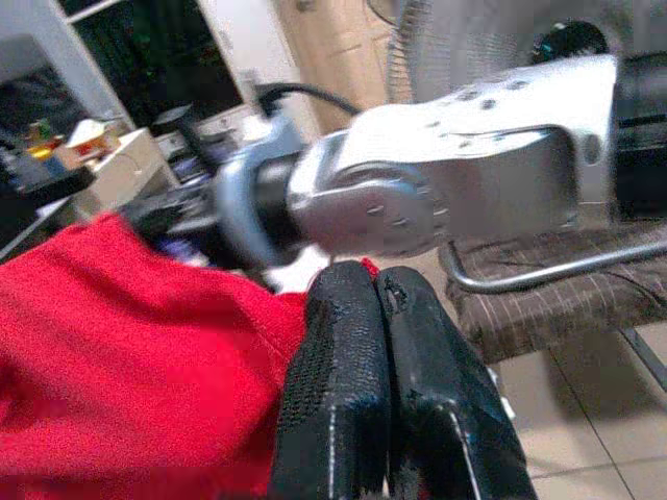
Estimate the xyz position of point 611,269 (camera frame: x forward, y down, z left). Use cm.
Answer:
(75.3, 2.7, -50.2)

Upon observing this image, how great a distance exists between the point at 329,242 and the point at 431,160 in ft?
0.19

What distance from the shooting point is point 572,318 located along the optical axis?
2.366 ft

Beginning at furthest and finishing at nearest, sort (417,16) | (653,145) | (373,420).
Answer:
(417,16)
(653,145)
(373,420)

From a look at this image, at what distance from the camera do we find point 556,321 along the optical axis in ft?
2.37

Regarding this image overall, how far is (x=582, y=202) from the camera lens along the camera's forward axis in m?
0.15

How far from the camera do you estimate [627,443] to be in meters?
0.82

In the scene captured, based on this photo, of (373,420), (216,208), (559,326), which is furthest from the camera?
(559,326)

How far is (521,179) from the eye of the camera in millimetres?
142

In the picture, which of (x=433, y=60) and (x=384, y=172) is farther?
(x=433, y=60)

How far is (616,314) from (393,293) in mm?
812

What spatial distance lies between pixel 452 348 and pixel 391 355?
10 millimetres

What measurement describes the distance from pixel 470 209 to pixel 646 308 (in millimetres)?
751

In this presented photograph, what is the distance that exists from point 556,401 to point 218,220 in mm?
943

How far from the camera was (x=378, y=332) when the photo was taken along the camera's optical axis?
68mm

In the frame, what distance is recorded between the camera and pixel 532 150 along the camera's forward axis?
0.13m

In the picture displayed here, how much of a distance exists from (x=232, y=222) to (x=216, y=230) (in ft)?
0.03

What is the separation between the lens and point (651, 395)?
0.86m

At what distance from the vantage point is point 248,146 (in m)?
0.20

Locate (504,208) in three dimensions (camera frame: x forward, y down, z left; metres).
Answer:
(0.153, -0.017, -0.062)

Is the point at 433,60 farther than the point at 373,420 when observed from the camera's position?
Yes

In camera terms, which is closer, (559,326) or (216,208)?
(216,208)

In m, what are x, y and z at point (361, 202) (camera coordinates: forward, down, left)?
(0.162, -0.020, -0.010)
